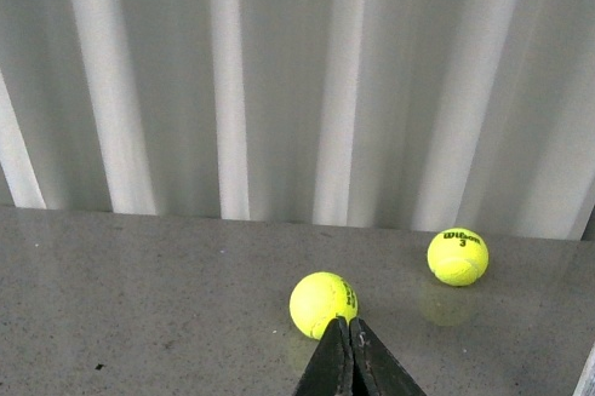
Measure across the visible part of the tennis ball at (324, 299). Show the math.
True size ≈ 6.4 cm
Edges: (293, 319), (349, 284)
Apparent size = √((349 − 293)² + (319 − 284)²) = 66 px
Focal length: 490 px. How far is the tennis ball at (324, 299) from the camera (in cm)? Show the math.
Distance from the camera = focal length × true size / apparent size = 490 × 6.4 / 66 = 47.5 cm
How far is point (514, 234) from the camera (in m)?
0.71
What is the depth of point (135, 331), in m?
0.49
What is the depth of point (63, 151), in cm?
67.8
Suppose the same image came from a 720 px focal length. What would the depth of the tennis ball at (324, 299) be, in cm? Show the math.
Distance from the camera = focal length × true size / apparent size = 720 × 6.4 / 66 = 69.8 cm
